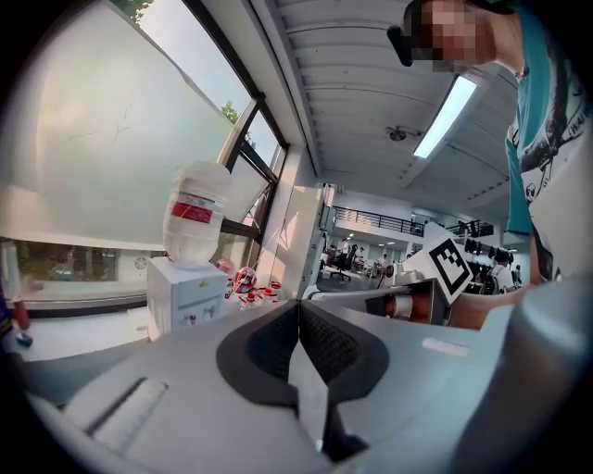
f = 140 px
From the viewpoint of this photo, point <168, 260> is 0.472 m away.
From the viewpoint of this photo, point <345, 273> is 4.275 m away.
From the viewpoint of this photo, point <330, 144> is 2.190 m away.
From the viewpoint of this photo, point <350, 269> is 4.432 m away.
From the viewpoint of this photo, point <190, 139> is 0.759 m away.
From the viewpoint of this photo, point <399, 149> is 1.744 m away.
